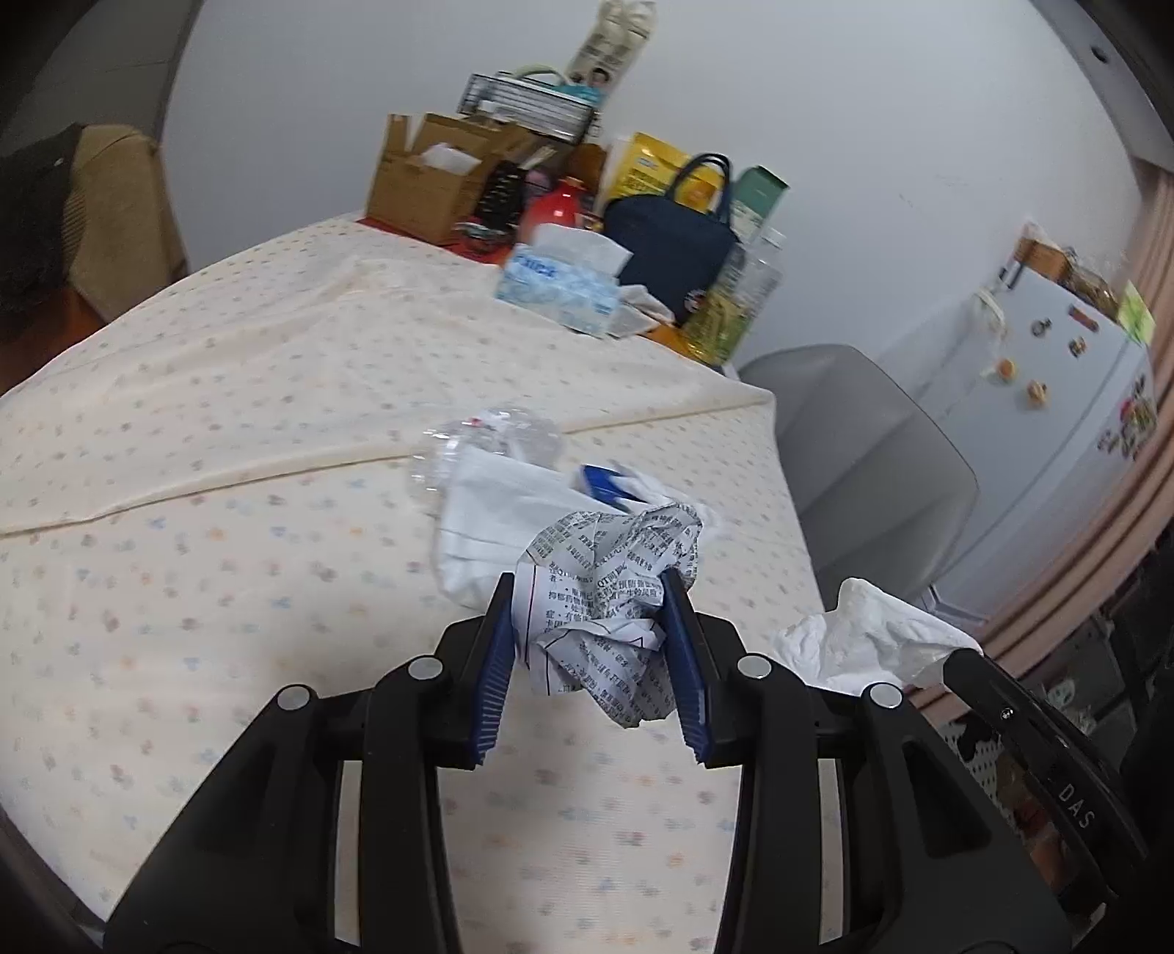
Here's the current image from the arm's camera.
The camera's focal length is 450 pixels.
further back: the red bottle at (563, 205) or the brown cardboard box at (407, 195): The red bottle.
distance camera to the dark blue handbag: 636 mm.
